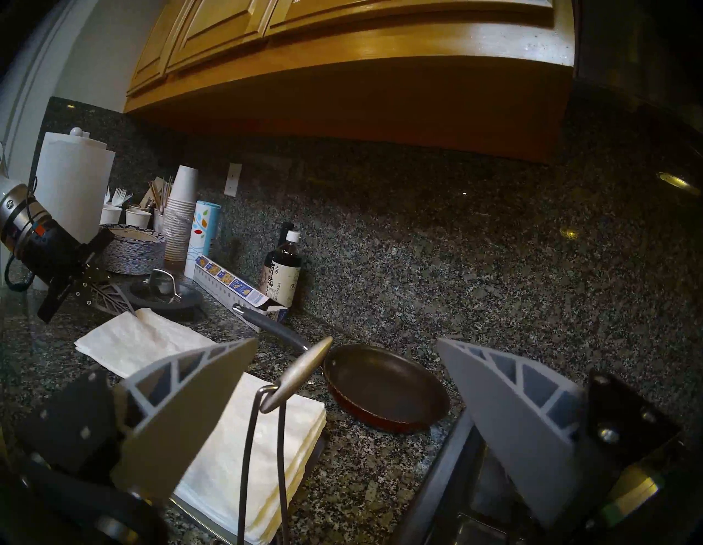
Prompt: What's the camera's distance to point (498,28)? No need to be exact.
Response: 0.21 metres

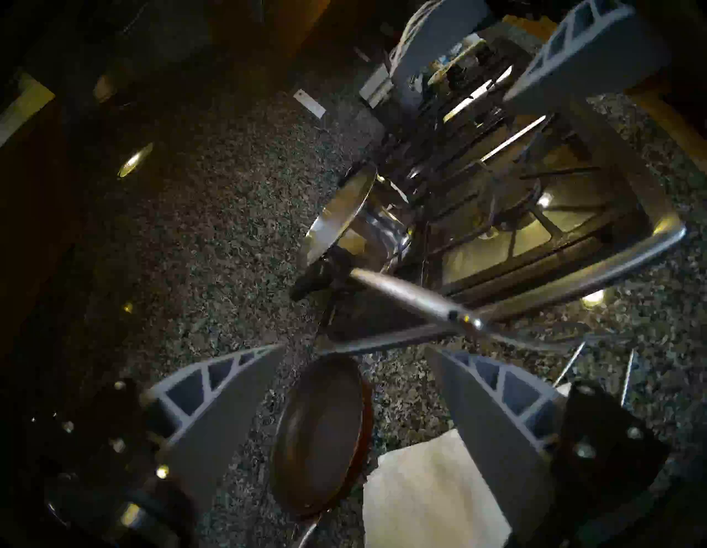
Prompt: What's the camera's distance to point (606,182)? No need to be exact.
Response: 0.20 metres

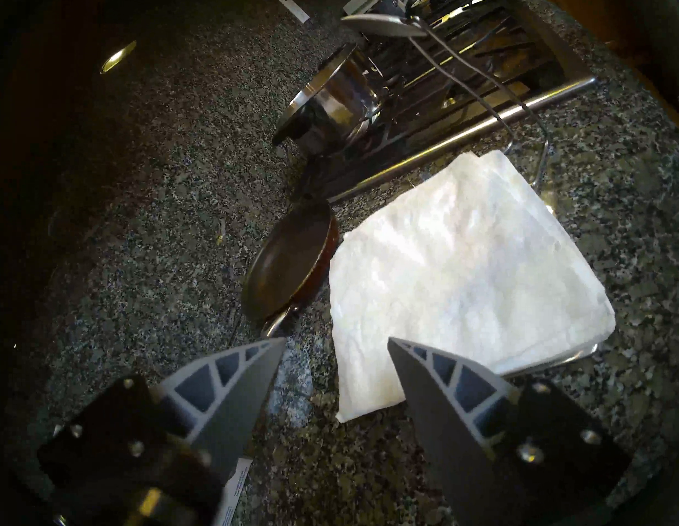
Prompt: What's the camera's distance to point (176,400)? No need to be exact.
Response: 0.07 metres

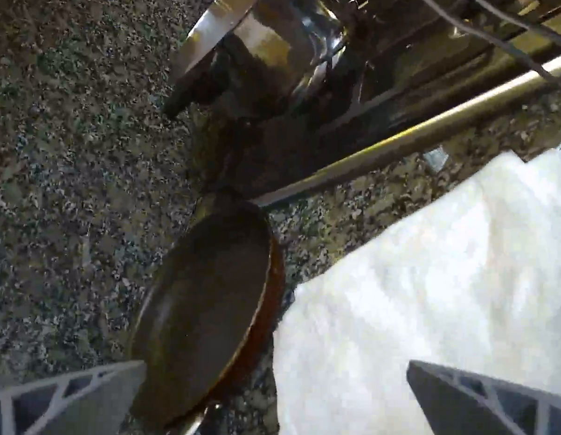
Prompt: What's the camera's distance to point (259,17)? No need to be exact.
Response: 0.38 metres

